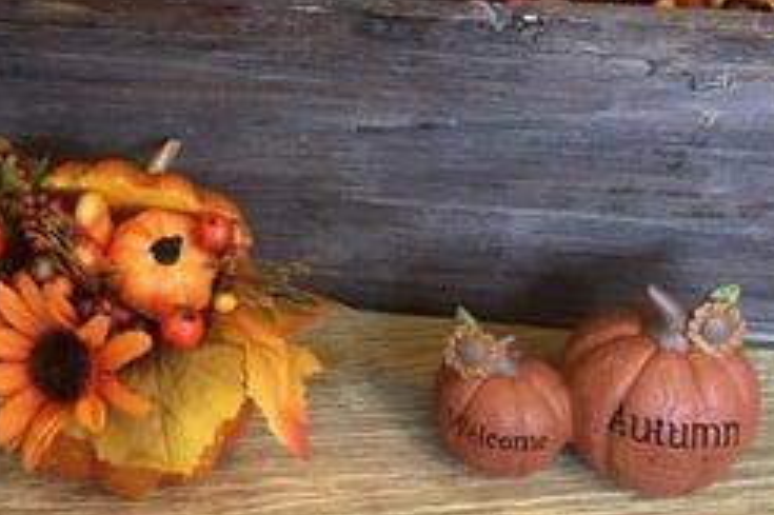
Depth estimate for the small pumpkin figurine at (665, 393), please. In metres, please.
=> about 0.931 meters
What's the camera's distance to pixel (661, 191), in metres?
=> about 0.995 meters
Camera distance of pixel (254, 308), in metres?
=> about 0.957 meters
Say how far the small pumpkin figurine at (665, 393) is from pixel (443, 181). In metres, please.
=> about 0.123 meters
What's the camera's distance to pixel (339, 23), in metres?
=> about 0.979 meters
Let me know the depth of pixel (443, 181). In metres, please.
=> about 1.008 meters
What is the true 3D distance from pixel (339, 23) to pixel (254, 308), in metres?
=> about 0.111 meters
